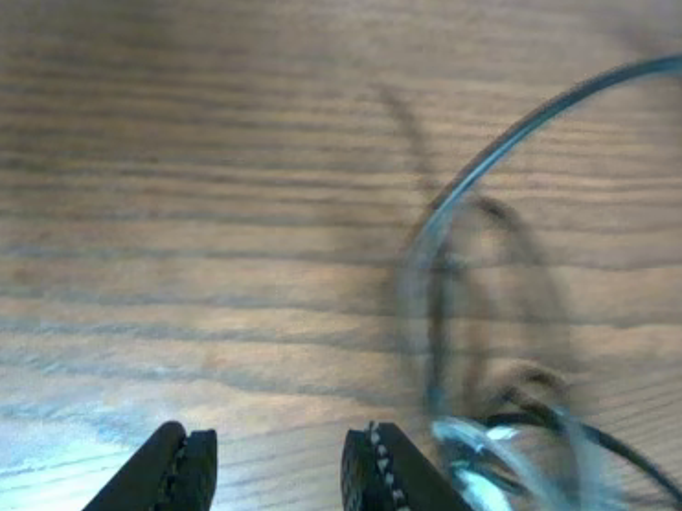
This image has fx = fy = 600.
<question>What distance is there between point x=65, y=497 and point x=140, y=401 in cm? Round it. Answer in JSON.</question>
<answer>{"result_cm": 4}</answer>
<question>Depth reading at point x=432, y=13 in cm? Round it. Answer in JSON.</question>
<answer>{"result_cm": 24}</answer>
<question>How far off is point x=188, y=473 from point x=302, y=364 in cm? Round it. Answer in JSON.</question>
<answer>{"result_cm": 13}</answer>
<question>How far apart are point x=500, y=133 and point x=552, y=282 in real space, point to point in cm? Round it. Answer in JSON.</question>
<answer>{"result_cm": 7}</answer>
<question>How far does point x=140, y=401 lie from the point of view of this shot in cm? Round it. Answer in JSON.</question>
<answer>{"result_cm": 19}</answer>
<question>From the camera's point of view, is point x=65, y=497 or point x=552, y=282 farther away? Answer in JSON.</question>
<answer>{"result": "point x=552, y=282"}</answer>
